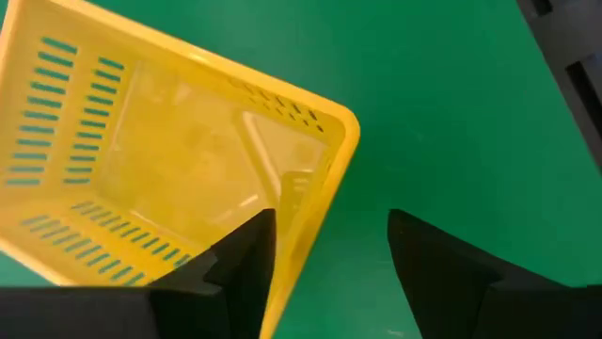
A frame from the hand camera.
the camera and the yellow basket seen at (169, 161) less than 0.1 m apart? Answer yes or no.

No.

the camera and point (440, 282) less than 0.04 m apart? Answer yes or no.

No.

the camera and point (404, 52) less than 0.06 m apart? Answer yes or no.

No.

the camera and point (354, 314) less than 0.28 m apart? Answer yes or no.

Yes.

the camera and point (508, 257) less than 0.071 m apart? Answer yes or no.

No.

